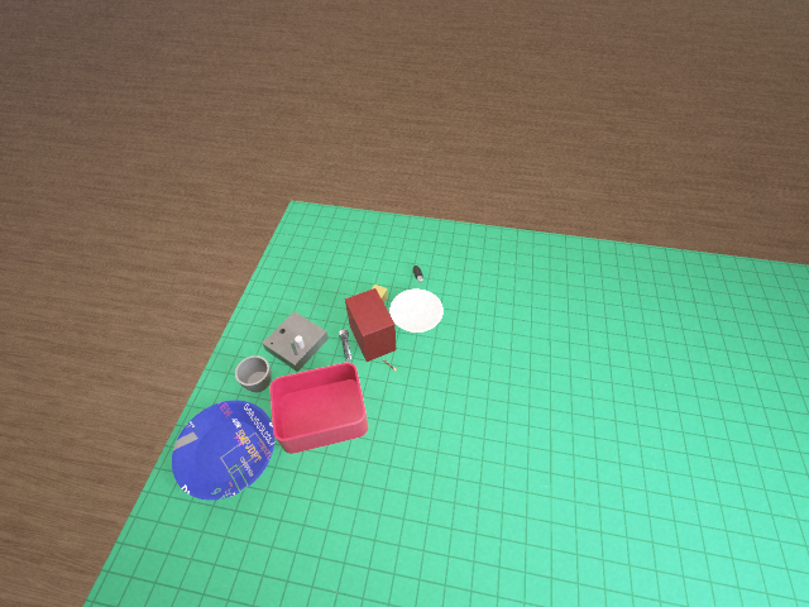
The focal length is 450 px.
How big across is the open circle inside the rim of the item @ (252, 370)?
48 millimetres
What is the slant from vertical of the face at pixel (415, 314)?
90°
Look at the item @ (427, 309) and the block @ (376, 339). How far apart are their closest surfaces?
15 millimetres
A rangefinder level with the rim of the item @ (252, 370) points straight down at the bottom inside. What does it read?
38 millimetres
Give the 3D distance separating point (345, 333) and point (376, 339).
83 millimetres
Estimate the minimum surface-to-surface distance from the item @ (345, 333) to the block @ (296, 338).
18 millimetres
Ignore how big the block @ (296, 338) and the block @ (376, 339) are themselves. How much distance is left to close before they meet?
44 millimetres
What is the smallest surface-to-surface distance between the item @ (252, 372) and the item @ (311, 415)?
23 millimetres
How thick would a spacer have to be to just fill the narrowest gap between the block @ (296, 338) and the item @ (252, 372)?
24 millimetres
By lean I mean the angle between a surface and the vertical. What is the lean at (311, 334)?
89°
